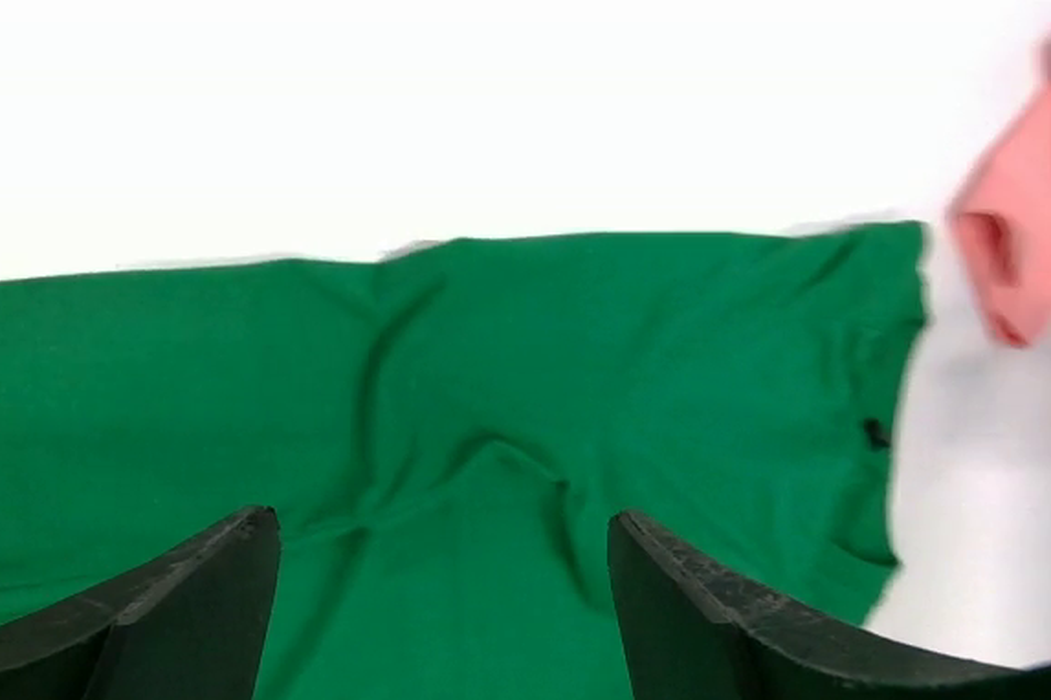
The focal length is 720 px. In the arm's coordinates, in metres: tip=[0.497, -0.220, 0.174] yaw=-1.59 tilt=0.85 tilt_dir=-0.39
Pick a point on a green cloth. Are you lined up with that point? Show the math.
Green cloth: pixel (444, 413)
Where the gripper would land, going straight down: (314, 444)
Offset right in the picture: about 0.055 m
Offset up in the picture: about 0.011 m
Picture right, in the arm's axes = (cos(yaw), sin(yaw)) = (cos(-1.59), sin(-1.59)) = (-0.019, -1.000)
Picture up, in the arm's axes = (-sin(yaw), cos(yaw)) = (1.000, -0.019)
Move = offset right * picture right + offset up * picture up = 0.055 * (-0.019, -1.000) + 0.011 * (1.000, -0.019) = (0.010, -0.055) m
Goal = tip + move = (0.497, -0.220) + (0.010, -0.055) = (0.507, -0.275) m
Length of the move = sqrt(0.010^2 + (-0.055)^2) = 0.056 m
Lined up (within 0.02 m)? 0.056 >= 0.02, so no
